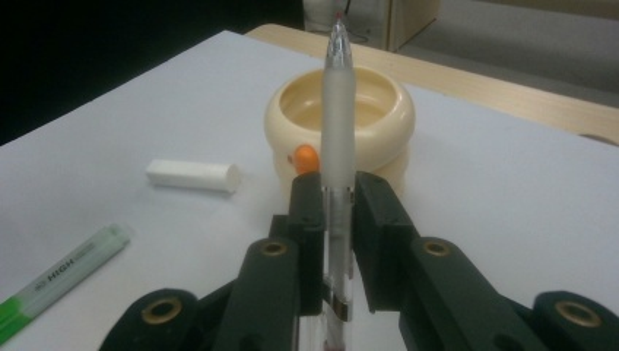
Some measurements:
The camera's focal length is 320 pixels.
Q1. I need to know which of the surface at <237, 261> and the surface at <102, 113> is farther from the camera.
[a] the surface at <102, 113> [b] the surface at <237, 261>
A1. [a] the surface at <102, 113>

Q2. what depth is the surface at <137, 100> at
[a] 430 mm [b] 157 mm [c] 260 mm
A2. [a] 430 mm

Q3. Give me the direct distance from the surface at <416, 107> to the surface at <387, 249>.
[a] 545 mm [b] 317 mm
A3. [b] 317 mm

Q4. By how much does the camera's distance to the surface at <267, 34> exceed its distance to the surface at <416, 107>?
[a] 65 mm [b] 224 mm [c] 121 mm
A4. [b] 224 mm

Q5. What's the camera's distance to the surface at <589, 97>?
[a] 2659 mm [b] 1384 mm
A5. [b] 1384 mm

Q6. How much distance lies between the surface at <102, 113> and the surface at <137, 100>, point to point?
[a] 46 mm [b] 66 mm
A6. [a] 46 mm

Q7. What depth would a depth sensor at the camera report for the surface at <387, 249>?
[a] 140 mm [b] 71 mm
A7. [b] 71 mm

